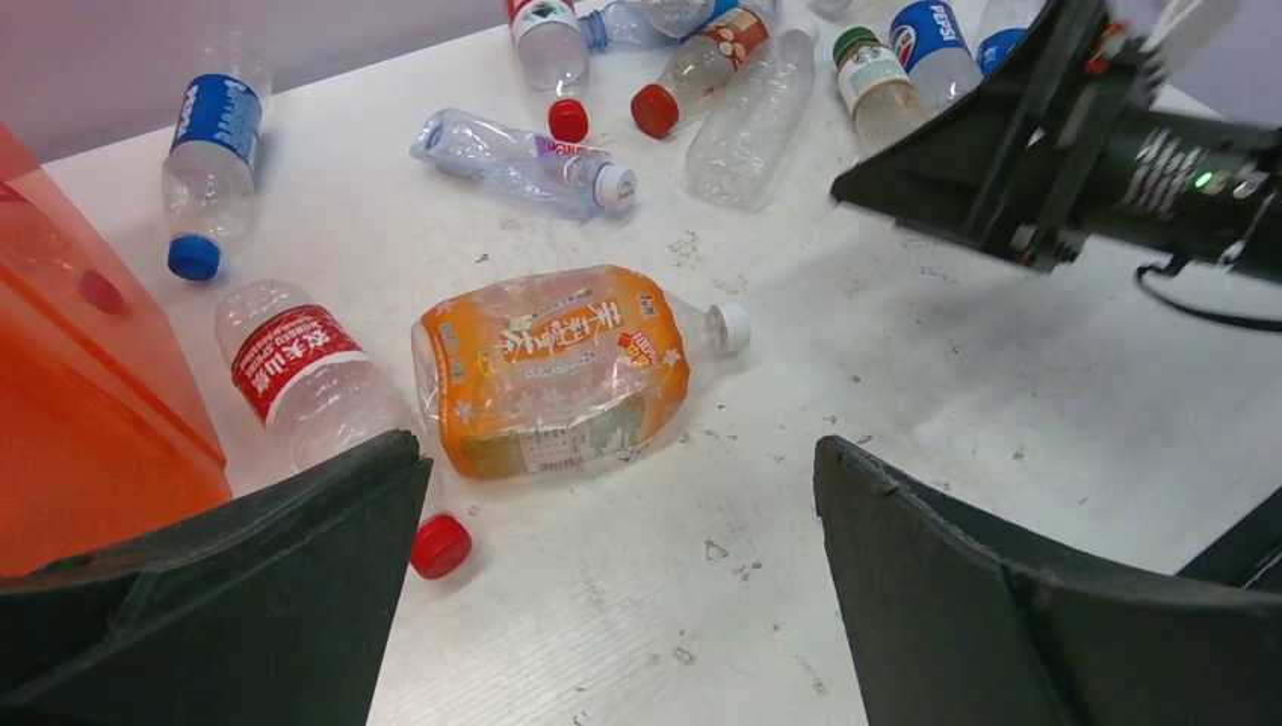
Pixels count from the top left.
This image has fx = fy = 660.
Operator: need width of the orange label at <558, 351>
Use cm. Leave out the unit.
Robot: 13.7
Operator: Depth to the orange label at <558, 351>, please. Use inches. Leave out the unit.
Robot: 14.5
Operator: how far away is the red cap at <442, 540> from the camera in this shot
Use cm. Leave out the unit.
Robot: 33.3
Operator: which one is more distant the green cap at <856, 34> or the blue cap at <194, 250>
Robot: green cap
